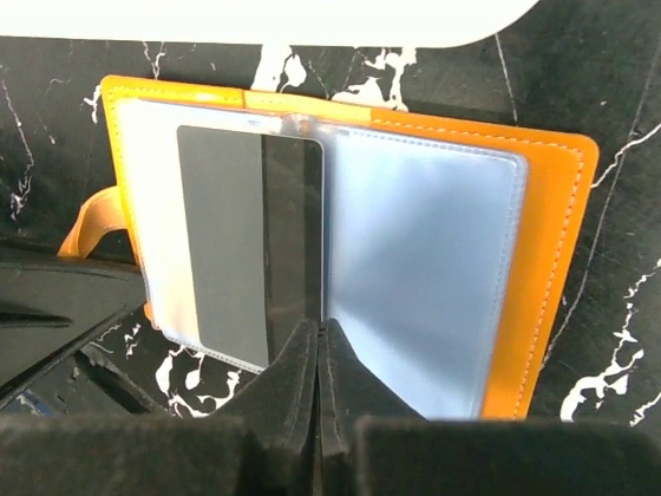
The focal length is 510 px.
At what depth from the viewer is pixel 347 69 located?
0.148 m

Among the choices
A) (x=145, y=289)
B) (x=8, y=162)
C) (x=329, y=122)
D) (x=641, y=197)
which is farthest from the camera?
(x=8, y=162)

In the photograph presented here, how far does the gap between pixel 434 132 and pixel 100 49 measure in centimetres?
13.0

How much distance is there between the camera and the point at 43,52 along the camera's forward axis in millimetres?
203

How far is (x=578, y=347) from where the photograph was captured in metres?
0.147

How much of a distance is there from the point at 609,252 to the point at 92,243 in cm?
18.0

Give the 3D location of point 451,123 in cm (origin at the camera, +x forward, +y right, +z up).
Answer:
(13.7, 3.2, 3.3)

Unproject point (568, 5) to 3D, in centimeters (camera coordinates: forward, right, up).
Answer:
(11.8, 5.4, 5.5)

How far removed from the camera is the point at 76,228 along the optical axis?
0.194 m

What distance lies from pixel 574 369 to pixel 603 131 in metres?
0.069

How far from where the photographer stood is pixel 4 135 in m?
0.234

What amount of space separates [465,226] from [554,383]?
0.059 meters

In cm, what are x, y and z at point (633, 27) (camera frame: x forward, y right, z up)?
(11.4, 6.7, 4.9)

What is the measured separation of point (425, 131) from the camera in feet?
0.456

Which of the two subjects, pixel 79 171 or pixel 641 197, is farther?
pixel 79 171

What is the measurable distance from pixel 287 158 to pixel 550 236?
7.6 centimetres

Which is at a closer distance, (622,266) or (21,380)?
(622,266)

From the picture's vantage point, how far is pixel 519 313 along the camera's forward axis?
144 millimetres

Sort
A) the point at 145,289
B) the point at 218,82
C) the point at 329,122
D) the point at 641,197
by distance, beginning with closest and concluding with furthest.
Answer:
the point at 641,197, the point at 329,122, the point at 218,82, the point at 145,289

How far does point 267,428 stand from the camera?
0.237ft

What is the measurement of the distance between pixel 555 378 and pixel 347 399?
9.5 centimetres

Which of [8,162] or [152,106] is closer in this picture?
[152,106]

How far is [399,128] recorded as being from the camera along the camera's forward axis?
142 millimetres
